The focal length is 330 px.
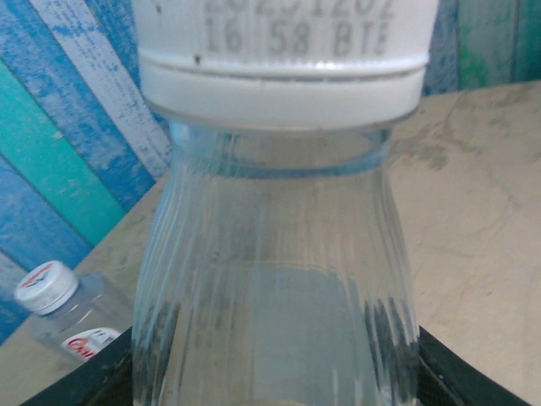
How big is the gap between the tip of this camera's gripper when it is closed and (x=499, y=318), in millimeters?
264

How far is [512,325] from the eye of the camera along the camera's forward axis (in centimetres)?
26.4

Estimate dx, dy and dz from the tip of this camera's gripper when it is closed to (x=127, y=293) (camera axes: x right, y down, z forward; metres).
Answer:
(-0.203, 0.093, 0.362)

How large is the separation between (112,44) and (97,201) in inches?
12.09

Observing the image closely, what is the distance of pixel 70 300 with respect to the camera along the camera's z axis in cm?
21.6

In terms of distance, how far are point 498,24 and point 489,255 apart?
432 mm

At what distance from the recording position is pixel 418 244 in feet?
1.160

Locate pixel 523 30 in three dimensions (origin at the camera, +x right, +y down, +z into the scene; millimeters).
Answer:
(403, -276, 524)

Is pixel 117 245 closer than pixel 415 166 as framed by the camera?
No

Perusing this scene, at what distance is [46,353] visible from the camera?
42.2 cm

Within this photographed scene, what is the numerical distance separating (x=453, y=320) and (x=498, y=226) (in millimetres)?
123

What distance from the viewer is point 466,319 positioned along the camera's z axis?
279 millimetres

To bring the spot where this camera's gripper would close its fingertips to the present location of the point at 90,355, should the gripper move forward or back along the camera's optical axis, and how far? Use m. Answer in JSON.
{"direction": "forward", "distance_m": 0.130}

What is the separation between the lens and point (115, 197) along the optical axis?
2.101 ft

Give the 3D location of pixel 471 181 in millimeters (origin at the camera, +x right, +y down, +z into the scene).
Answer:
(242, -27, 398)

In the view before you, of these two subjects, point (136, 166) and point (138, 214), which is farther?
point (136, 166)

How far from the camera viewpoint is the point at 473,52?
1.868 ft

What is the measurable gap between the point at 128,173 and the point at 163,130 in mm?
137

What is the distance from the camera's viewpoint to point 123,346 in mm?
68

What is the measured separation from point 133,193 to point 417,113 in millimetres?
559

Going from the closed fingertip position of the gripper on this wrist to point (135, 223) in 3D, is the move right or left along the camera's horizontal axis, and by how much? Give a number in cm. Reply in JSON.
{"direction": "left", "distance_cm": 24.9}

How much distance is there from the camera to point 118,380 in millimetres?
62

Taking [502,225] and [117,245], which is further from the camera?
[117,245]

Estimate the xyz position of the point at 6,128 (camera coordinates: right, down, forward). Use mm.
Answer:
(-400, -113, 491)

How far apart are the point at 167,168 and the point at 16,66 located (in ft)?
1.055

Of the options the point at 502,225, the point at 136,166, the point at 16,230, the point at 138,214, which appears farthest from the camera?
the point at 136,166

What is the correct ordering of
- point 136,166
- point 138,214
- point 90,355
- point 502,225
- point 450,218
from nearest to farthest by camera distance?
point 90,355 → point 502,225 → point 450,218 → point 138,214 → point 136,166
